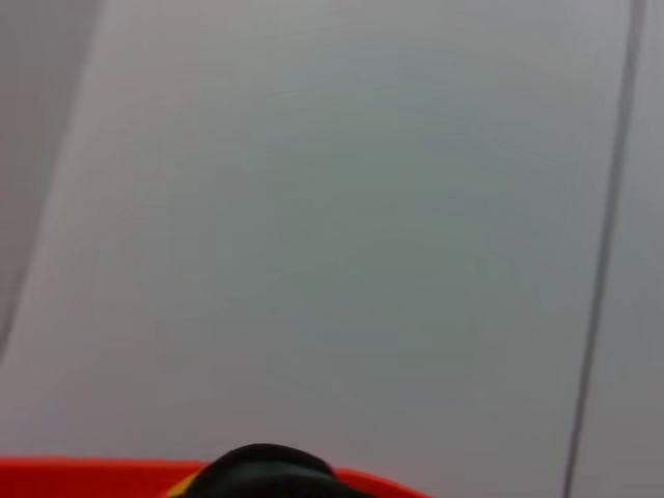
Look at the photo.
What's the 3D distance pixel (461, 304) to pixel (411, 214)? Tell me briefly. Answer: The distance separating pixel (461, 304) and pixel (411, 214) is roughly 7.6 centimetres.
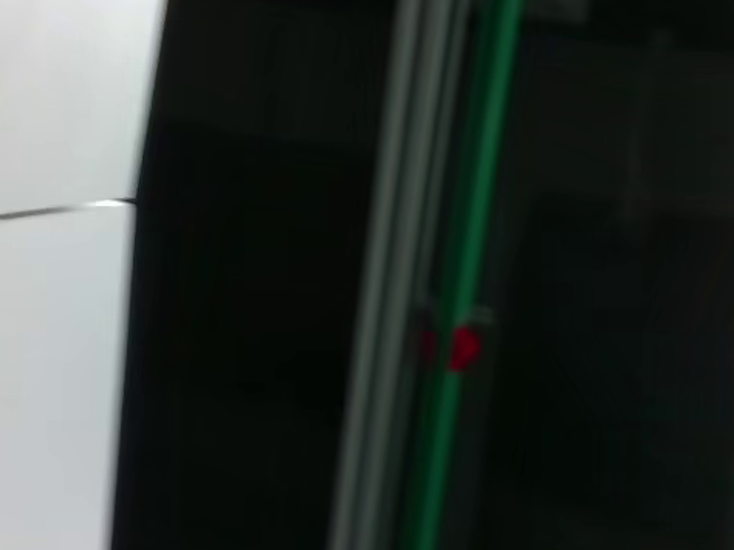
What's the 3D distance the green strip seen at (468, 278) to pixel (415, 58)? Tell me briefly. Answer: The distance separating the green strip seen at (468, 278) and pixel (415, 58) is roughly 52.7 centimetres.
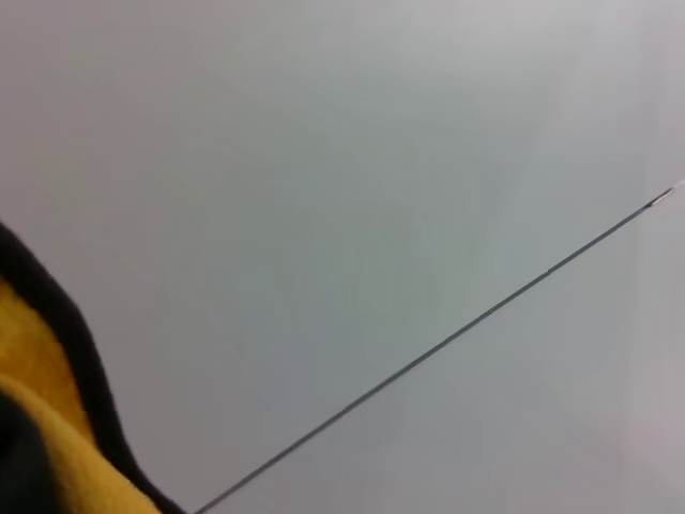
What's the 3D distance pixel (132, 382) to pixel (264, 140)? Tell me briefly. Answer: The distance separating pixel (132, 382) and pixel (264, 140) is roughly 19.6 centimetres.
